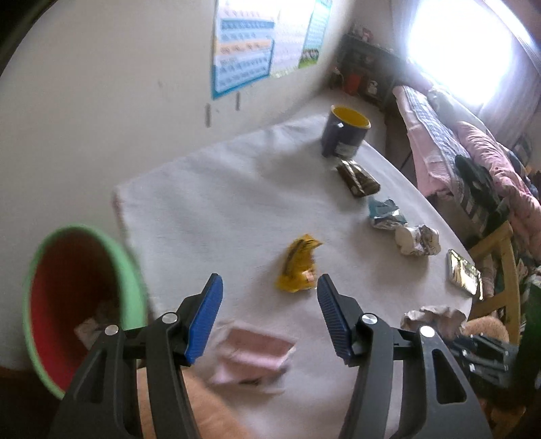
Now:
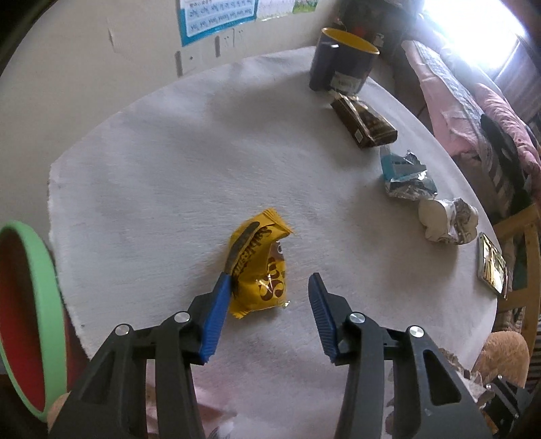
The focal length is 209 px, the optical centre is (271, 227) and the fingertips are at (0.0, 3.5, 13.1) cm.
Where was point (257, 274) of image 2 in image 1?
[304, 265]
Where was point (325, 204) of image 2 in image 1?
[334, 233]
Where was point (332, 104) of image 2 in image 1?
[337, 167]
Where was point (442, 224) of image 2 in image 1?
[410, 242]
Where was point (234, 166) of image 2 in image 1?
[278, 209]
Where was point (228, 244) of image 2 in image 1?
[284, 253]
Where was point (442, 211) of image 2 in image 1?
[409, 233]
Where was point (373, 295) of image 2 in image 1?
[367, 287]
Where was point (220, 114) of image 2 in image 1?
[264, 172]
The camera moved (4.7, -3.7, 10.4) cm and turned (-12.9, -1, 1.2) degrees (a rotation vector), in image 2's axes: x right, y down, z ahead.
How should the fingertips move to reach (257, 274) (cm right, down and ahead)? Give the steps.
Match in image 1: (304, 265)
Lens distortion: small
Without the rotation = (304, 265) rotated by (12.9, 1, -1.2) degrees = (308, 217)
Shift in y = 217 - 274 = -57 px
Pixels from centre = 217 - 227 = -10 px
Depth = (focal length * move down - pixels from centre * move ahead) / shift = (209 * (-3.7) - (-10) * 10.4) / (-57) = (-773.3 - (-104)) / (-57) = -669.3 / (-57) = 11.7 cm
Right of the camera = (x - centre x) * depth / focal length = (257 - 271) * 11.7 / 209 = -0.8 cm
Down from the camera = (y - centre y) * depth / focal length = (274 - 227) * 11.7 / 209 = 2.6 cm
Offset = (right, down, depth) - fingertips = (-0.8, 2.6, 11.7) - (0.0, 3.5, 13.1) = (-0.8, -0.9, -1.4) cm
Between the fingers? maybe
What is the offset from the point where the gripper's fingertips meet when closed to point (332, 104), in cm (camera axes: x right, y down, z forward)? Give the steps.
Match in image 1: (337, 167)
Lens distortion: too large to triangulate
Depth by eye ≈ 21.4 cm
Right of the camera ≈ 7.5 cm
Down from the camera ≈ -15.1 cm
Offset = (right, down, depth) - fingertips = (7.5, -15.1, 21.4) - (0.0, 3.5, 13.1) = (7.5, -18.6, 8.3) cm
Between the fingers? no
